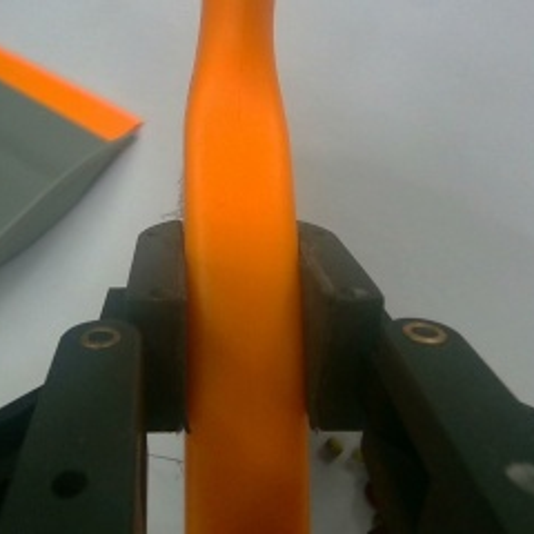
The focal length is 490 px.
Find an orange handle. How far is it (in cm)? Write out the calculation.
Pixel: (245, 441)
Edge pixels: (188, 267), (297, 267)
Span in the image = 297 − 188 = 109 px
Actual span ≈ 1.8 cm
Depth = focal length × actual span / span in the image = 490 × 1.8 / 109 = 8.1 cm
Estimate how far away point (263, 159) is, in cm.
7.9
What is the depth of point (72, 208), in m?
0.203
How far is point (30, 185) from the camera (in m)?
0.212
